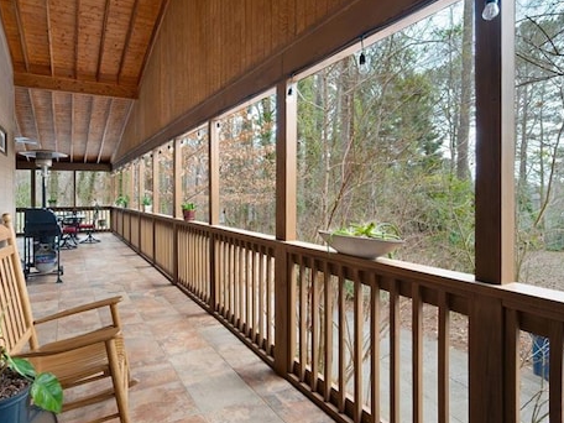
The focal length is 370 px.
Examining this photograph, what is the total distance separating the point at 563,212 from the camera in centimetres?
193

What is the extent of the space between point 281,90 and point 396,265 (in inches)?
59.6

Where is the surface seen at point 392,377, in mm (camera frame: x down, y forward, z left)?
(835, 1955, -545)

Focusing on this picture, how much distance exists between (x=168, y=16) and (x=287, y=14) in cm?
417

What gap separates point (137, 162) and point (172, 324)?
6033 mm

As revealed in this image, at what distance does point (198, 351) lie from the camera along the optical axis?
3.02 meters

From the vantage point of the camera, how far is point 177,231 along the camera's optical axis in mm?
5084

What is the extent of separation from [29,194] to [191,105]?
36.1ft

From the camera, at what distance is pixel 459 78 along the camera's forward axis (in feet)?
8.42

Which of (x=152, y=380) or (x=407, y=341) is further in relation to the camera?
(x=407, y=341)

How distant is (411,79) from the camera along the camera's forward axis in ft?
9.59

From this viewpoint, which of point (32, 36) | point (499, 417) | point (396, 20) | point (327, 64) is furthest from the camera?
point (32, 36)

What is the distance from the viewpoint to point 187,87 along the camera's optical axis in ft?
15.9

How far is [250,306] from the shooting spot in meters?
3.34

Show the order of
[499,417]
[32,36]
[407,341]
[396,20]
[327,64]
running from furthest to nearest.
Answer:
[32,36], [407,341], [327,64], [396,20], [499,417]

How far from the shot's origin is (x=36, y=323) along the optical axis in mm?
1932

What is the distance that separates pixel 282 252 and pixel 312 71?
1.30 m

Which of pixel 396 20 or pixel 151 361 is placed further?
pixel 151 361

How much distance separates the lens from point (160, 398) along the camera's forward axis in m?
2.29

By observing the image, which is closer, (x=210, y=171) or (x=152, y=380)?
(x=152, y=380)

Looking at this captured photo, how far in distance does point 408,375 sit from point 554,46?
9.40 feet

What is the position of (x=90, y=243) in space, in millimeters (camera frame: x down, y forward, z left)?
(853, 9518, 5217)

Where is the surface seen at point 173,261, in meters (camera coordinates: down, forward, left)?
(0.72, 5.23, 1.59)
